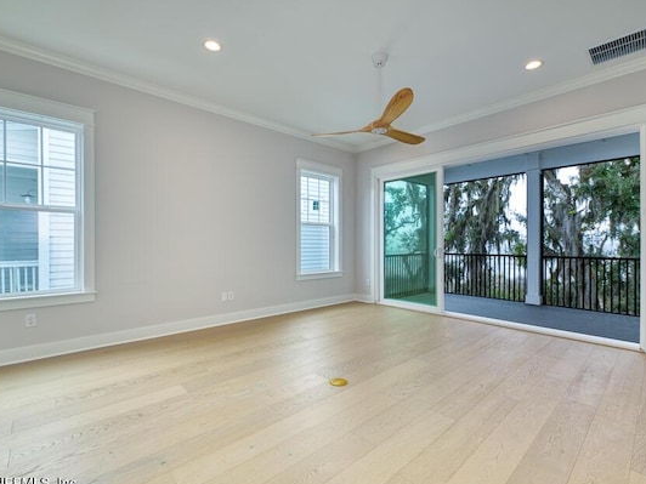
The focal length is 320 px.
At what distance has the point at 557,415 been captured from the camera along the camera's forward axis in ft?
6.31

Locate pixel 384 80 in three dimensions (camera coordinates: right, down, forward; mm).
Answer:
(668, -1742, 3458)

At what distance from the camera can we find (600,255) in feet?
17.8

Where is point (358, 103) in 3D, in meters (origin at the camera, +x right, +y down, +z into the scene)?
(0.46, -1.74, 4.05)

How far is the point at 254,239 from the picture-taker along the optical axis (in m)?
4.53

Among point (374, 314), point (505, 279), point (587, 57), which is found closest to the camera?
point (587, 57)

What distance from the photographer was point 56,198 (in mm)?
3179

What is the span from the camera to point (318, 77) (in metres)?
3.44

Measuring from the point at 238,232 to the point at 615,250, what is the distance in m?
6.20

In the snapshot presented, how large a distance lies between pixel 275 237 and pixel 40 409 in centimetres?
310

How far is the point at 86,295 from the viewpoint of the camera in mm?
3247

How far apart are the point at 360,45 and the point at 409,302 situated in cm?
377

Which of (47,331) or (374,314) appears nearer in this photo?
(47,331)

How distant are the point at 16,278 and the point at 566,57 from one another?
5509 millimetres

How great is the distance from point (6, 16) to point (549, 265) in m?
7.77

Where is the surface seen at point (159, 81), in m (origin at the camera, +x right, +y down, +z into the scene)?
(-1.78, -1.75, 3.58)

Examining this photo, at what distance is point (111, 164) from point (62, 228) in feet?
2.58

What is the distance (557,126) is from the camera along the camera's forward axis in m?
3.54

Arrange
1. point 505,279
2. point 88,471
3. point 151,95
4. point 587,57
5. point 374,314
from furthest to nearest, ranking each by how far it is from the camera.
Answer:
point 505,279 → point 374,314 → point 151,95 → point 587,57 → point 88,471

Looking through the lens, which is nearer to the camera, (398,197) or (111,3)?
(111,3)

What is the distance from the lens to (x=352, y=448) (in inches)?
64.5

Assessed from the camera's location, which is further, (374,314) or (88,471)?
(374,314)

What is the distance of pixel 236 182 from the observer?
4350 millimetres
